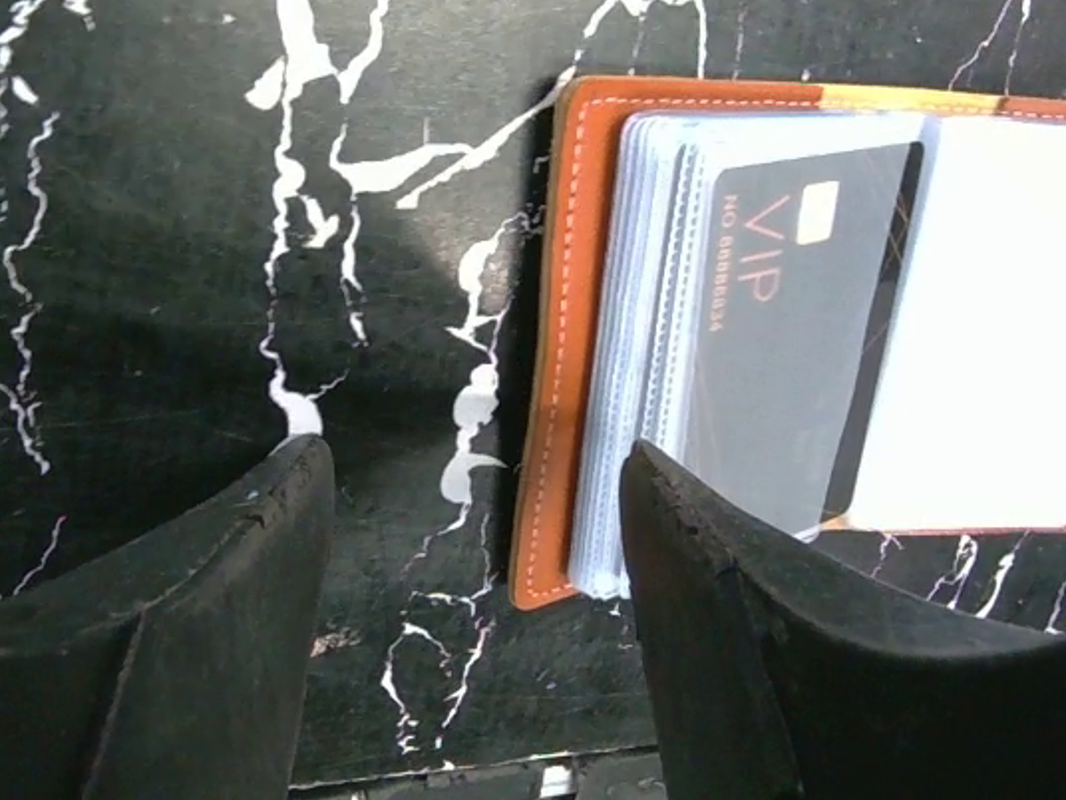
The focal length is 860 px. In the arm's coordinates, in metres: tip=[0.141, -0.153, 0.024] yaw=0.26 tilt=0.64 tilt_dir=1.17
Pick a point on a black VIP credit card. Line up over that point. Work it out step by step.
Black VIP credit card: pixel (808, 225)
Going straight down, the gripper lands at: (447, 423)
Gap right in the picture ≈ 0.063 m
Gap up in the picture ≈ 0.035 m
Picture right, in the arm's axes = (cos(yaw), sin(yaw)) = (cos(0.26), sin(0.26)) = (0.966, 0.257)
Picture up, in the arm's axes = (-sin(yaw), cos(yaw)) = (-0.257, 0.966)
Move = gap right × picture right + gap up × picture up = 0.063 × (0.966, 0.257) + 0.035 × (-0.257, 0.966) = (0.052, 0.050) m
Target = tip + move = (0.141, -0.153) + (0.052, 0.050) = (0.193, -0.103) m
Distance to move = √(0.052² + 0.050²) = 0.072 m
Lined up to begin with (within 0.02 m)? 0.072 ≥ 0.02, so no
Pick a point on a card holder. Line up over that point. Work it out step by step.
Card holder: pixel (603, 100)
Going straight down, the gripper lands at: (447, 423)
Gap right in the picture ≈ 0.024 m
Gap up in the picture ≈ 0.057 m
Picture right, in the arm's axes = (cos(yaw), sin(yaw)) = (cos(0.26), sin(0.26)) = (0.966, 0.257)
Picture up, in the arm's axes = (-sin(yaw), cos(yaw)) = (-0.257, 0.966)
Move = gap right × picture right + gap up × picture up = 0.024 × (0.966, 0.257) + 0.057 × (-0.257, 0.966) = (0.009, 0.061) m
Target = tip + move = (0.141, -0.153) + (0.009, 0.061) = (0.150, -0.092) m
Distance to move = √(0.009² + 0.061²) = 0.062 m
Lined up to begin with (within 0.02 m)? 0.062 ≥ 0.02, so no
